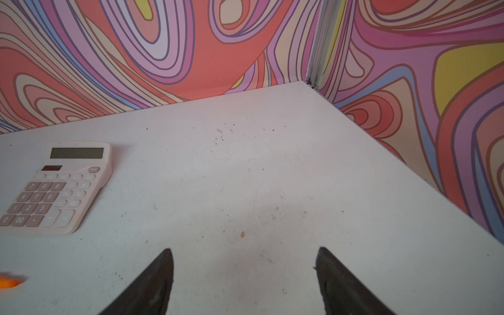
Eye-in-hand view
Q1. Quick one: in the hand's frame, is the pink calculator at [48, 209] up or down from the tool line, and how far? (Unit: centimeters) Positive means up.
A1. -9.3

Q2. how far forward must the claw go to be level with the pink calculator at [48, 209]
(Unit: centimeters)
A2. 14.0

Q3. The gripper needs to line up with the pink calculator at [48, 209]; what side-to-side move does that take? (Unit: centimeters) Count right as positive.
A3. -28.2

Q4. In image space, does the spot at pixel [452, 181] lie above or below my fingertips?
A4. above

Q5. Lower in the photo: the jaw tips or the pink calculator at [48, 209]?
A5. the jaw tips

